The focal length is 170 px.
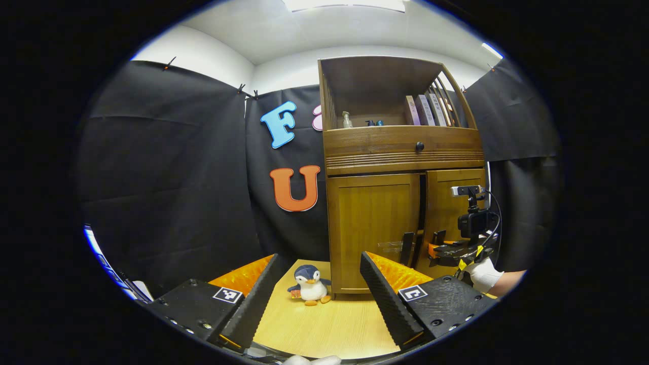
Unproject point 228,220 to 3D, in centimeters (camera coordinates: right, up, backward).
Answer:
(-50.5, -22.1, -74.6)

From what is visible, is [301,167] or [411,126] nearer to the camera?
[411,126]

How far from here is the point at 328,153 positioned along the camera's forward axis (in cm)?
43.9

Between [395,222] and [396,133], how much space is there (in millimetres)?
285

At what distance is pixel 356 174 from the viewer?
0.43 m

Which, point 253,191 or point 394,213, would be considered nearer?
point 394,213

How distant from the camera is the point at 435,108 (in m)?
0.53

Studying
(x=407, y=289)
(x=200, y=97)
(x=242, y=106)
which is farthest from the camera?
(x=242, y=106)

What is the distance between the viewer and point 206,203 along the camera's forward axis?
0.63 m

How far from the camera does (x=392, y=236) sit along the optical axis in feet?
1.38

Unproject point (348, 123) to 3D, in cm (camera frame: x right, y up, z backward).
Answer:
(12.7, 34.5, -74.9)

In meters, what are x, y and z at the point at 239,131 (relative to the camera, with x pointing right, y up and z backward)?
(-0.512, 0.370, -0.845)

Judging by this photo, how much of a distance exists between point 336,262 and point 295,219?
0.52 meters

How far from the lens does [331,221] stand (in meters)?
0.45

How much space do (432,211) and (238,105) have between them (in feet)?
3.85

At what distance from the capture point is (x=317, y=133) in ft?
2.99

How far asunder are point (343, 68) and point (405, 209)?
2.202ft

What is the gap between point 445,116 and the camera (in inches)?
20.37

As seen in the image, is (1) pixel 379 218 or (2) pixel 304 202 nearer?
(1) pixel 379 218

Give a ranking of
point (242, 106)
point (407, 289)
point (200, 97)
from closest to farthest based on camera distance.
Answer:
point (407, 289) < point (200, 97) < point (242, 106)

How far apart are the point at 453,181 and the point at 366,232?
0.31m

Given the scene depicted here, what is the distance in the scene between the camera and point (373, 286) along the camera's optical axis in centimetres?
10.1

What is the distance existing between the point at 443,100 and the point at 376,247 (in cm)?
75.3
